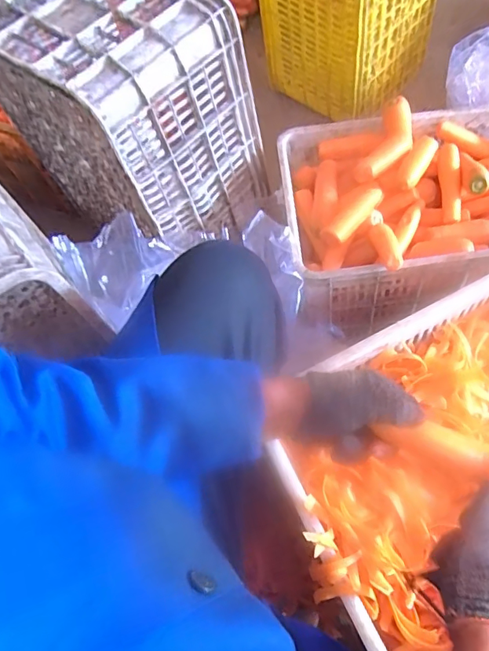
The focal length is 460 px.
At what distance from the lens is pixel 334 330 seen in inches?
35.60

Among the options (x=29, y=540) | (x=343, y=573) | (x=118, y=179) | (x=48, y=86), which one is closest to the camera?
(x=29, y=540)

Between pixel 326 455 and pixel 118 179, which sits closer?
pixel 326 455

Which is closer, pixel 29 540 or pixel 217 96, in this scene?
pixel 29 540

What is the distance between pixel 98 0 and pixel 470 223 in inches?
27.53

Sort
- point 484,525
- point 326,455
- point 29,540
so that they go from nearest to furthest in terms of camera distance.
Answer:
point 29,540 < point 484,525 < point 326,455

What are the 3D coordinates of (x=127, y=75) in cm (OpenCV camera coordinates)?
(-14.3, -33.1, 72.5)

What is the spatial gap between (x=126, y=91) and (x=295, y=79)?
2.596 feet

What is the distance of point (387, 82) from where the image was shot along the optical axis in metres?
1.300

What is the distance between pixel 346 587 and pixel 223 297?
1.214 feet

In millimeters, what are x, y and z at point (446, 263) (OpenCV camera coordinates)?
(358, -100, 758)

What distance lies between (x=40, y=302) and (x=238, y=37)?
0.562m

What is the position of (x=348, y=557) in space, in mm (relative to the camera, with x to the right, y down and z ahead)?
(128, 282, 501)

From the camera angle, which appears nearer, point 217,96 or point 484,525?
point 484,525

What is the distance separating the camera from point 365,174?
0.861 meters

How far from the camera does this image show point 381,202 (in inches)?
34.48

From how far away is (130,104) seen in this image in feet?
2.401

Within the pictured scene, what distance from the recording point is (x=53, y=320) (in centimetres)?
95.9

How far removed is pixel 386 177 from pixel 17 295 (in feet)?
2.286

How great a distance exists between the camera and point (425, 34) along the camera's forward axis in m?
1.306

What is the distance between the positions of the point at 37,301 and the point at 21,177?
1.647 ft

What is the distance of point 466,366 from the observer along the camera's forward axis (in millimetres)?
626

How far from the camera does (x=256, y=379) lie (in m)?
0.424
